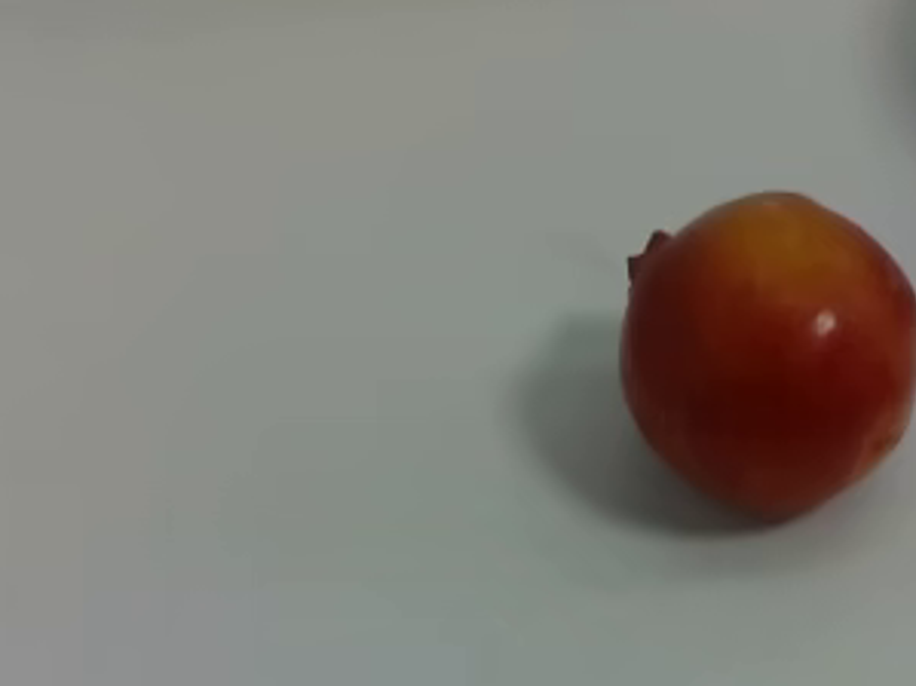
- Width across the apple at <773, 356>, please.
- Around 7.4 cm across.
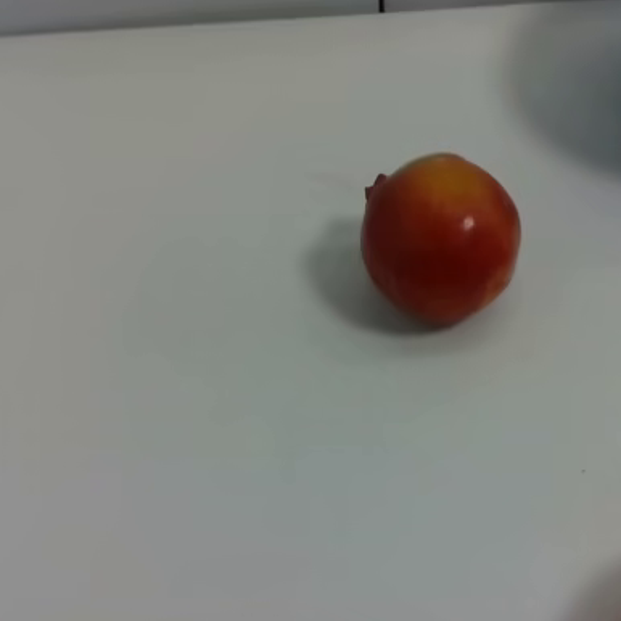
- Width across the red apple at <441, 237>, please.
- Around 7.3 cm across.
